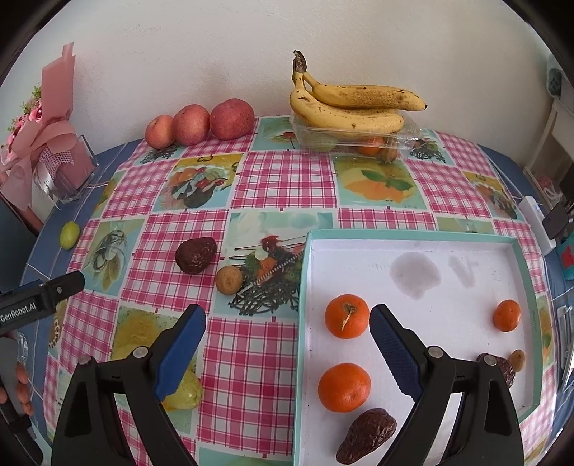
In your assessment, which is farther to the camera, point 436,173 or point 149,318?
point 436,173

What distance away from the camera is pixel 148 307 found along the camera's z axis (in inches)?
7.63

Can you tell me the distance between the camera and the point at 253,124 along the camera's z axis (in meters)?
0.365

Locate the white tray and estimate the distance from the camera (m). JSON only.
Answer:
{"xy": [448, 251], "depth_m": 0.201}

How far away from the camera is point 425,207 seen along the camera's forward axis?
230mm

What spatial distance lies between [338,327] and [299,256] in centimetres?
8.7

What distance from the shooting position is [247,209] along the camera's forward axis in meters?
0.247

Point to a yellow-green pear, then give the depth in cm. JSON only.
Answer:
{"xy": [185, 393], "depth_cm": 12.6}

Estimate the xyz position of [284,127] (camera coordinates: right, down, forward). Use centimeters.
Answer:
(-0.3, -21.1, 35.2)

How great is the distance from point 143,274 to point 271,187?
0.612 ft

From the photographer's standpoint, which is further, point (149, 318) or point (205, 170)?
point (205, 170)

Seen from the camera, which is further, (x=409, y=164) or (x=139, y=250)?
(x=409, y=164)

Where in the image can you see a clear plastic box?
(359,140)

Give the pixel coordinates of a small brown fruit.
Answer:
(518, 359)

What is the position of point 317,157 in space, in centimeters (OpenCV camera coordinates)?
(4.5, -12.7, 29.5)

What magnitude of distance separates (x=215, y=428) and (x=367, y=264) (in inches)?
8.20

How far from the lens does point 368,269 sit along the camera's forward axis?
0.655 feet

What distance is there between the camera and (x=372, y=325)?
10.7 centimetres

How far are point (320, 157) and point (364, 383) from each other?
28.1 cm

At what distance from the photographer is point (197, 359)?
0.168 metres

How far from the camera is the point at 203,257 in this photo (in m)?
0.200
